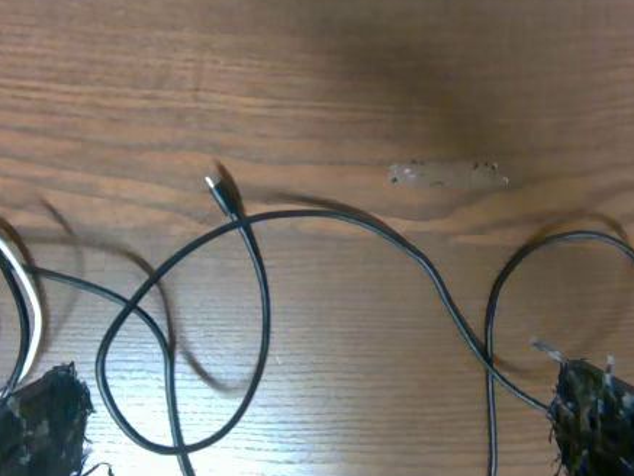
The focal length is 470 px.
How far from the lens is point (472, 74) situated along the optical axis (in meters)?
0.314

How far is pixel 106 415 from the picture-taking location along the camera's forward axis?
0.290 meters

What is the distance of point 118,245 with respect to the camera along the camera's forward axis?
11.46 inches

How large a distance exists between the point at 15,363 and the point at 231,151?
0.187 meters

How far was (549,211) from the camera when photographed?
319mm

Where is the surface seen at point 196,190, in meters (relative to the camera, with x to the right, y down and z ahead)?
(-0.076, -0.030, 0.296)

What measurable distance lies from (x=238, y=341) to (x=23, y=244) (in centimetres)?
14.5

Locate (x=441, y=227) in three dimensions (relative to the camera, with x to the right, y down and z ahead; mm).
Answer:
(82, -7, 312)

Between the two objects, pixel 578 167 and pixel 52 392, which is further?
pixel 578 167

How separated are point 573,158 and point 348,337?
19.5cm

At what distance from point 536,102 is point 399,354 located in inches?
7.59

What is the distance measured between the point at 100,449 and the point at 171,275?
11.7 cm

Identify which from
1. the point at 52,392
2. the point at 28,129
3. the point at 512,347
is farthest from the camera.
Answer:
the point at 512,347

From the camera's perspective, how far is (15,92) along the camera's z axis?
0.285 m

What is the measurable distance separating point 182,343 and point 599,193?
29.6 centimetres

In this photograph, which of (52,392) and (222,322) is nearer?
(52,392)

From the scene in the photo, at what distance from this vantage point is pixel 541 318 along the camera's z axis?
31.9 cm

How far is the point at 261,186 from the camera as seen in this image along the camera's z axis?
0.300 metres

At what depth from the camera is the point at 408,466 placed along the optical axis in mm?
309

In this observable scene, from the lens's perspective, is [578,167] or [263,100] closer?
[263,100]

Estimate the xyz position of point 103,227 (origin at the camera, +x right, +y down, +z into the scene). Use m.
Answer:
(-0.133, -0.007, 0.290)

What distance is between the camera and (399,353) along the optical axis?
1.013ft

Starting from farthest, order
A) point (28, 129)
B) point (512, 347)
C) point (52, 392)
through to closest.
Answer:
point (512, 347) → point (28, 129) → point (52, 392)
